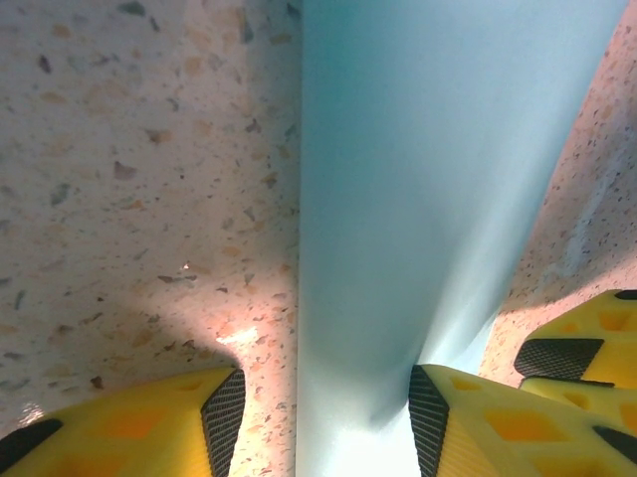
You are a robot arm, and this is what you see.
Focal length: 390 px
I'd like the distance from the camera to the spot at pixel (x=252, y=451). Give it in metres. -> 0.110 m
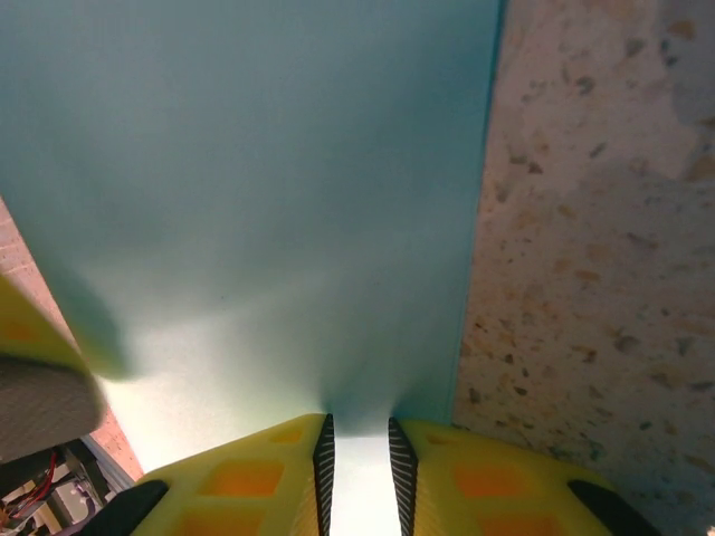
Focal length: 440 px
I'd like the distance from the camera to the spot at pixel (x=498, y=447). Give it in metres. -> 0.073 m
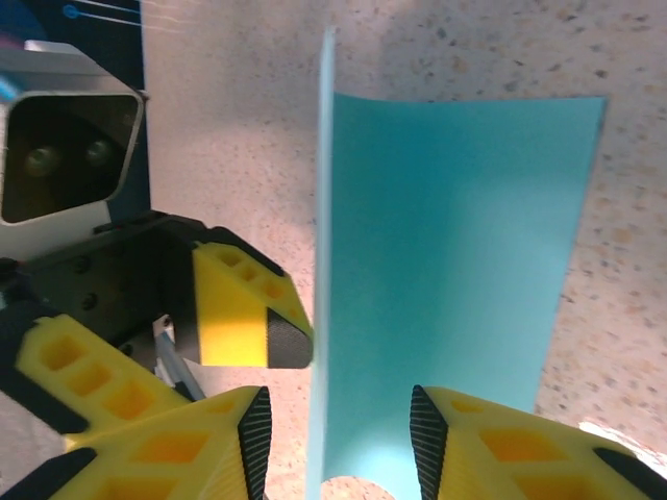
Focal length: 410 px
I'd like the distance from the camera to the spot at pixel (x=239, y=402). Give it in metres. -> 0.079 m
